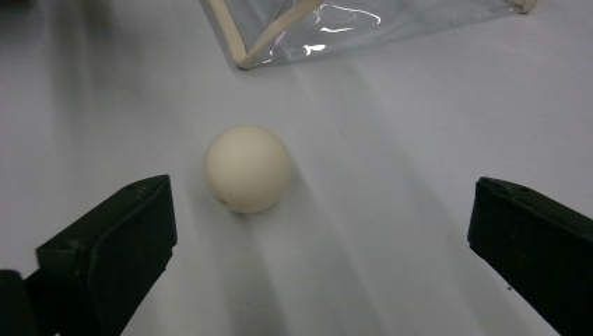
The surface at x=420, y=293 has a depth from the camera of 13.4 centimeters.
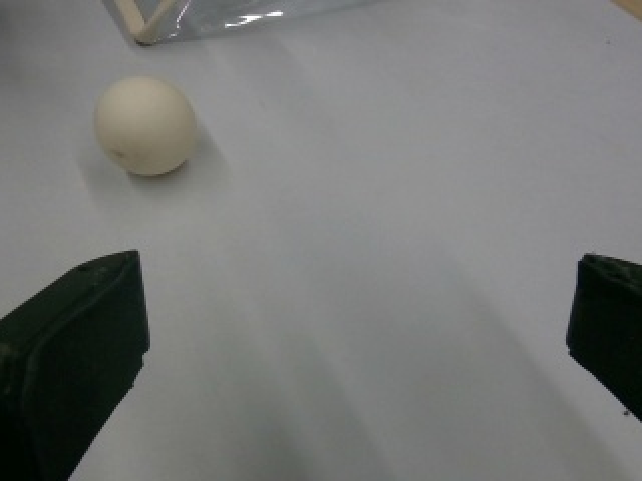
The surface at x=392, y=241 has a depth from the camera of 18.6 centimeters.
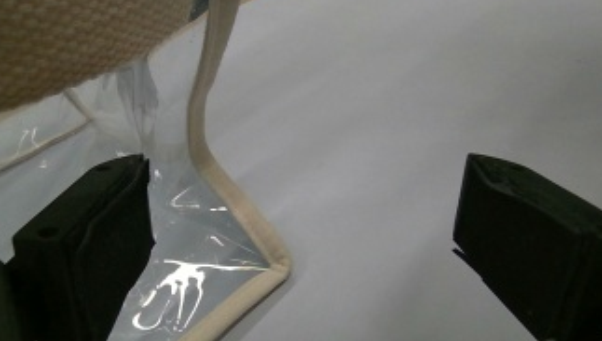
The surface at x=334, y=263 has a depth from the camera of 18.8 centimeters.
